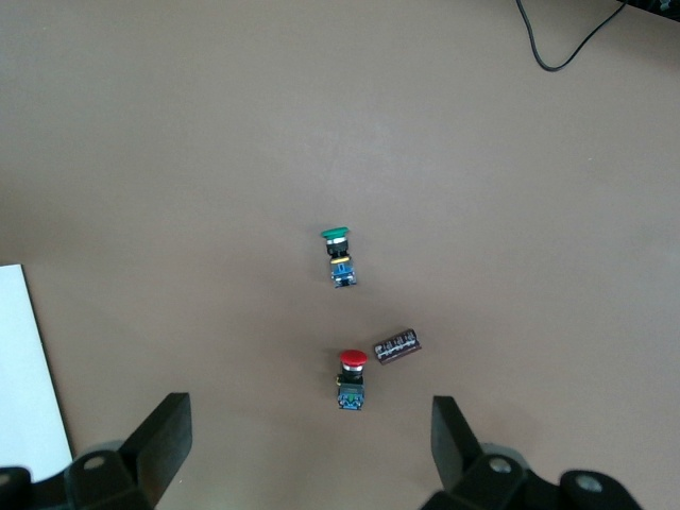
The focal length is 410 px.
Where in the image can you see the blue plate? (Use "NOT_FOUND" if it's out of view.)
NOT_FOUND
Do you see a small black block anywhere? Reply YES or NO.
YES
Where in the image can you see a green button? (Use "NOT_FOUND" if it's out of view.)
(338, 256)
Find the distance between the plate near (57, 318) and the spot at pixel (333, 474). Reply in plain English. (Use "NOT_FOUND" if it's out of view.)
NOT_FOUND
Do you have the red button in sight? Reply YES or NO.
YES
